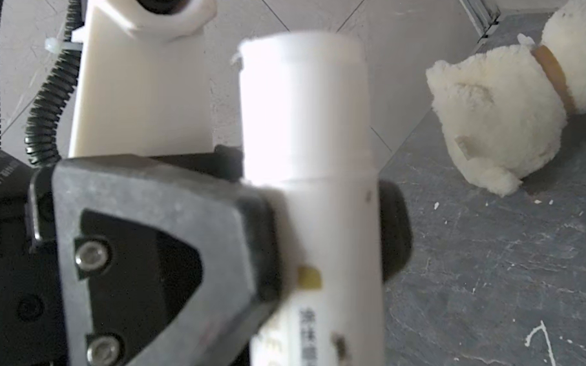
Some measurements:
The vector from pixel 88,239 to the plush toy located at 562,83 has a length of 0.472 metres.
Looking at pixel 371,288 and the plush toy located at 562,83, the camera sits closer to pixel 371,288.
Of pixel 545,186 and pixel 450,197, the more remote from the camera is pixel 450,197.
